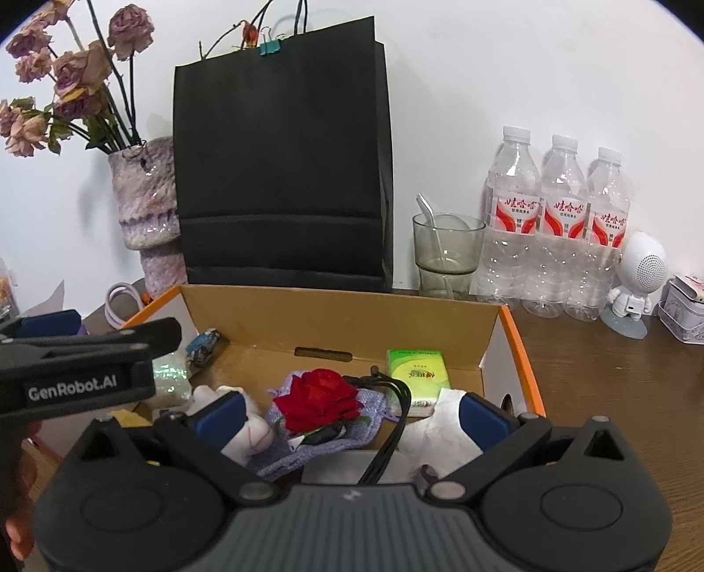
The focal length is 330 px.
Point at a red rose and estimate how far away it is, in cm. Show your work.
Location: (321, 398)
Edges: (279, 409), (356, 389)
Span in the image = √((356 − 279)² + (409 − 389)²) = 80 px
True span ≈ 5.5 cm
Distance = focal length × true span ÷ span in the image = 330 × 5.5 ÷ 80 = 22.7 cm
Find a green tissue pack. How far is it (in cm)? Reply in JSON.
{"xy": [421, 370], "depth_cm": 26.8}
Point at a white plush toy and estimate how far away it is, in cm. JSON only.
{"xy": [255, 438], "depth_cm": 19.7}
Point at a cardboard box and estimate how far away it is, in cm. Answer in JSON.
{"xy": [272, 328], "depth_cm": 32.9}
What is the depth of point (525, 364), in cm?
19.2
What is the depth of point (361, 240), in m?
0.320
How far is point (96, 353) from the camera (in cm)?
10.3
